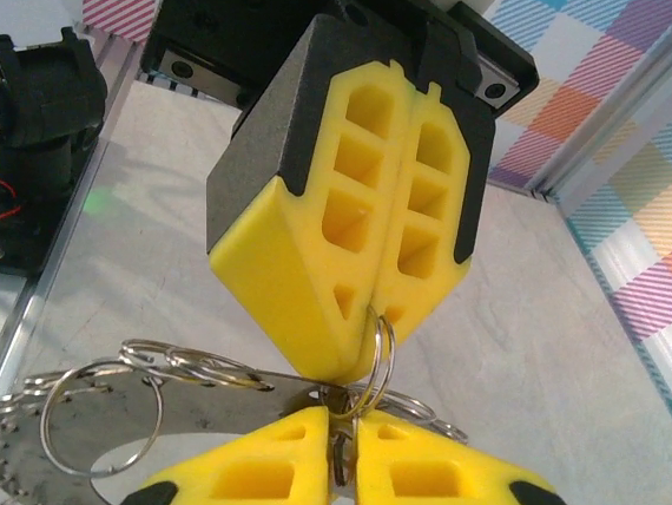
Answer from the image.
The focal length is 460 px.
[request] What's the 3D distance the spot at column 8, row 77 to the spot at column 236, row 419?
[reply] 12.5 in
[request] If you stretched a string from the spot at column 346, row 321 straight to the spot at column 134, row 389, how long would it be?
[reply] 2.0 in
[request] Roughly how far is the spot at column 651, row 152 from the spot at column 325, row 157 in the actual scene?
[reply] 32.1 in
